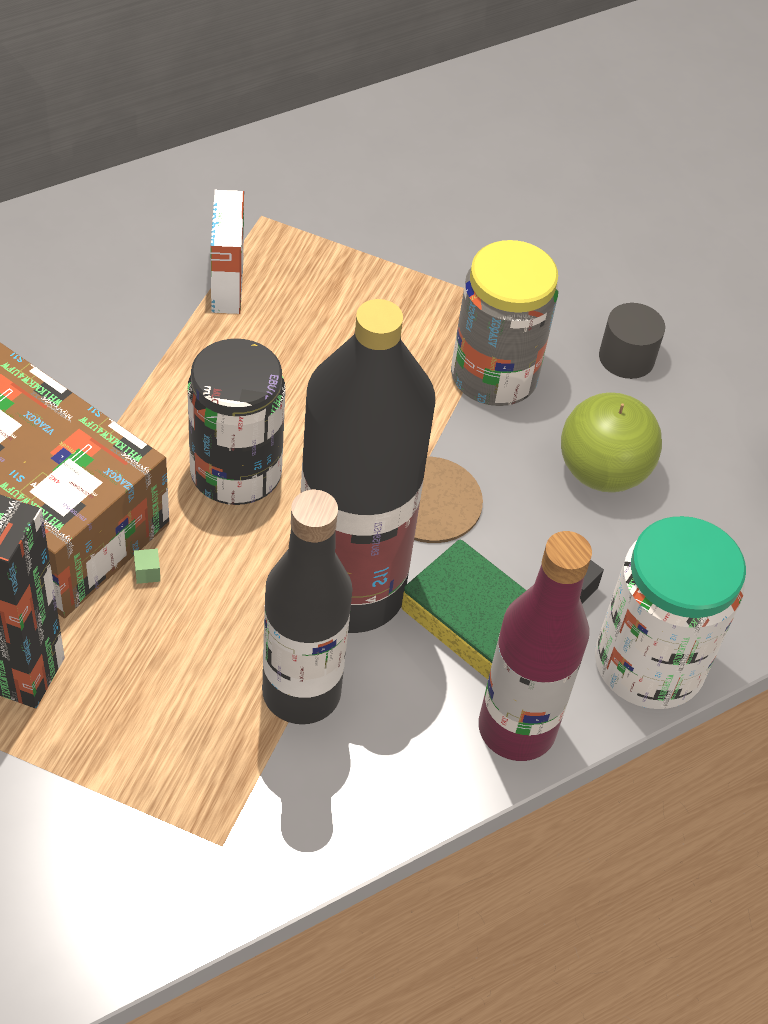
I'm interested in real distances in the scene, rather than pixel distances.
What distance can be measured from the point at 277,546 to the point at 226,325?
0.244 meters

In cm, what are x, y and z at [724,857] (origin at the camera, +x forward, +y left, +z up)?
(213.0, -44.4, -45.0)

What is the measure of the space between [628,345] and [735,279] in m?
0.182

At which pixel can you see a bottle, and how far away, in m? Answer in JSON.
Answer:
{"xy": [370, 456], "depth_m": 1.093}

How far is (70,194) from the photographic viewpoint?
153.5 centimetres

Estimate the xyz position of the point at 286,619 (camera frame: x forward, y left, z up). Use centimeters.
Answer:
(111.0, 6.6, -7.3)

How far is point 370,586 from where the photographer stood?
48.07 inches

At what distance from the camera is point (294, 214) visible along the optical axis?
5.060 feet

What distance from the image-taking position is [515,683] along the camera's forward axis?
1.135 meters

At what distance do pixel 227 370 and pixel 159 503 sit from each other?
0.395 feet

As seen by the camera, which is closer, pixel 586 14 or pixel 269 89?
pixel 269 89

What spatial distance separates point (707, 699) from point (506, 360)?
0.326 metres

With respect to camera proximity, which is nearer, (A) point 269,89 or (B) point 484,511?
(B) point 484,511

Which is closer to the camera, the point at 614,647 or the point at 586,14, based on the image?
the point at 614,647

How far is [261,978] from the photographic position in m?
1.987

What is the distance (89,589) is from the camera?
1.265 metres

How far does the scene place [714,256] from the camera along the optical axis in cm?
155.2

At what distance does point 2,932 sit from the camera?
1108mm
